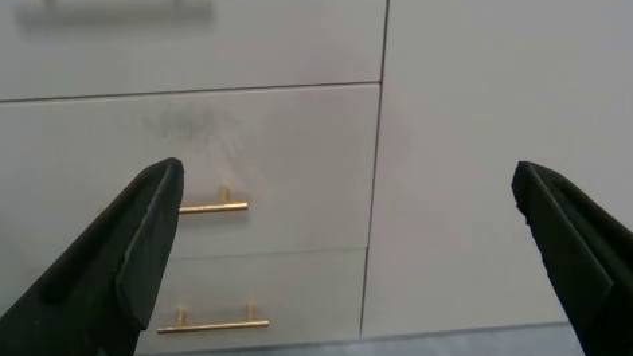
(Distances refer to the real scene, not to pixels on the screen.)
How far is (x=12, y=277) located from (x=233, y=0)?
0.470 m

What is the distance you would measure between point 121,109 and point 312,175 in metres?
0.201

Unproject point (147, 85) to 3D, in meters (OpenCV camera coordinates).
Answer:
(-0.148, -0.081, 0.386)

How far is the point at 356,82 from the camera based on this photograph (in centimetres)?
40.9

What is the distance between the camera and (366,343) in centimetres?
78.8

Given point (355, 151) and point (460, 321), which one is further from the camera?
point (460, 321)

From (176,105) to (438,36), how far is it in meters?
0.242

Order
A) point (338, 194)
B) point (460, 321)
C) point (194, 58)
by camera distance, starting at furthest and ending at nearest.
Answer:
point (460, 321) > point (338, 194) > point (194, 58)

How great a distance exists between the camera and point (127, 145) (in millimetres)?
426

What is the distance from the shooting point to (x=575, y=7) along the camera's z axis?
37.8cm

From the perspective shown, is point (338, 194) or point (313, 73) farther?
point (338, 194)

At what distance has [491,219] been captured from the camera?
23.14 inches

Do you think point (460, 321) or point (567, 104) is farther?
point (460, 321)

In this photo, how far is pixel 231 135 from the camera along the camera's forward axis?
1.420 feet

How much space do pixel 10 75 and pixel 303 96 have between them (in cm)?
24.6

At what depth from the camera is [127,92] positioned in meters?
0.388

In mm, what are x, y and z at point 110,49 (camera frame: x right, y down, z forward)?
(-167, -105, 358)

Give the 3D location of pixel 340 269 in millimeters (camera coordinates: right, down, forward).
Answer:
(34, 130, 623)

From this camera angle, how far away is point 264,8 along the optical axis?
35.1cm

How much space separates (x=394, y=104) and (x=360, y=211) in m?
0.157

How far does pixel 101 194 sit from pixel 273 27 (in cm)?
25.9

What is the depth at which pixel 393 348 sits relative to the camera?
0.780 meters

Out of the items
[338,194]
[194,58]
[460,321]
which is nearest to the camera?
[194,58]
